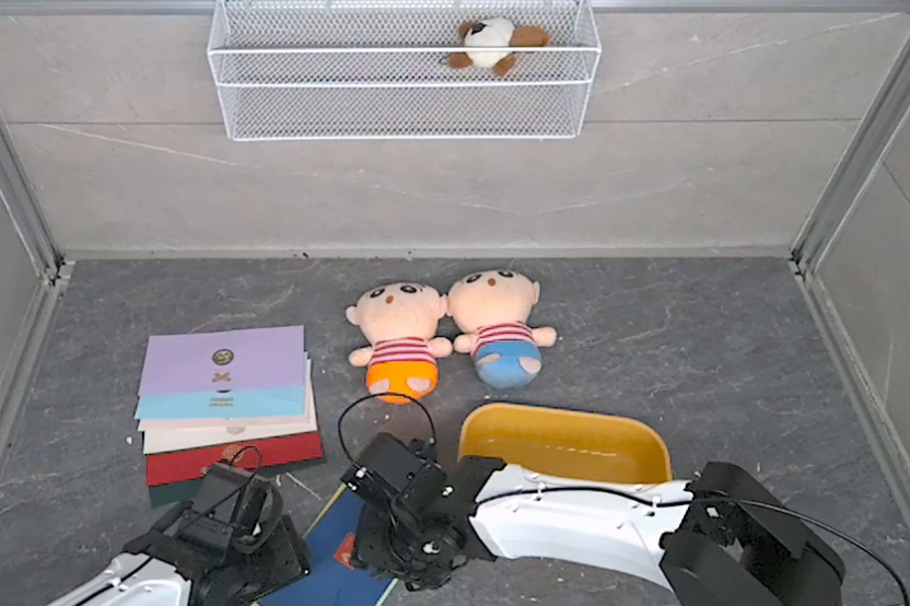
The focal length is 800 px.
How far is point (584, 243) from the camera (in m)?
1.253
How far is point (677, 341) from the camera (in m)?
1.126
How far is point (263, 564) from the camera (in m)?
0.787
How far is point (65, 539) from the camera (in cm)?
94.3
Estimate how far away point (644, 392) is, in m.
1.073
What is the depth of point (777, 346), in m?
1.121
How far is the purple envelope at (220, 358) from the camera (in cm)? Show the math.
Edges: (139, 363), (302, 353)
Actual size ≈ 22.5 cm
Apparent size = √((302 - 139)² + (363 - 353)²) = 163 px
Depth = focal length × actual size / apparent size = 800 × 22.5 / 163 = 110.4 cm
